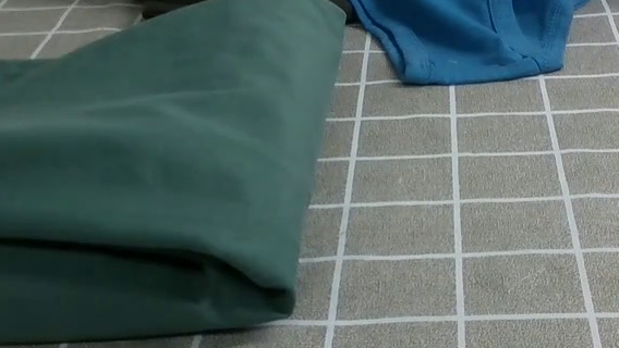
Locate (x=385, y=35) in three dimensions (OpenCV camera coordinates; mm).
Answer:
(44, -80, 570)

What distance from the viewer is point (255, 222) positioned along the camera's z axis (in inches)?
14.05

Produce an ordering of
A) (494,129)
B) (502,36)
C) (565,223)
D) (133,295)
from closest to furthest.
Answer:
(133,295) → (565,223) → (494,129) → (502,36)

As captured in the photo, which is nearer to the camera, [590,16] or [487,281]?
[487,281]

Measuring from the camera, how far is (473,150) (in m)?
0.459

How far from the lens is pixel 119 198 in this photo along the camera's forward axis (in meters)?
0.360

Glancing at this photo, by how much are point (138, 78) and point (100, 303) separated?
126mm

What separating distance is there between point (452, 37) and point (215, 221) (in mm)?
240

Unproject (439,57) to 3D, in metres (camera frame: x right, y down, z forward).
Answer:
(0.071, -0.064, 0.538)

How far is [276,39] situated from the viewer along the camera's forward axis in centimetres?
45.7

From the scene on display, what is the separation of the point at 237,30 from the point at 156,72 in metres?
0.041

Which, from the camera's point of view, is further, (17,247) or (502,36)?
(502,36)

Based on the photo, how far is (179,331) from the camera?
0.364 m

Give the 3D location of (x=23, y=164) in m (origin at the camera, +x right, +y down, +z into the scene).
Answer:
(-0.101, -0.003, 0.371)

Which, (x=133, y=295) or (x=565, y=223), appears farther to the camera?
(x=565, y=223)

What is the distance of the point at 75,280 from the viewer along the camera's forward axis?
0.362 metres

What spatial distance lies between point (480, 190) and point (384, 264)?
0.215 ft

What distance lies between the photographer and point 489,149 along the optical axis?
0.460m

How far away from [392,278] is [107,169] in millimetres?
114

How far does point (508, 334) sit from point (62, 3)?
0.422 meters

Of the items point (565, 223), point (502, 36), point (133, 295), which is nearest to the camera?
point (133, 295)

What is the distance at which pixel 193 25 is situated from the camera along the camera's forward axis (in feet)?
1.558

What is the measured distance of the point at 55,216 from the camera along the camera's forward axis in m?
0.357
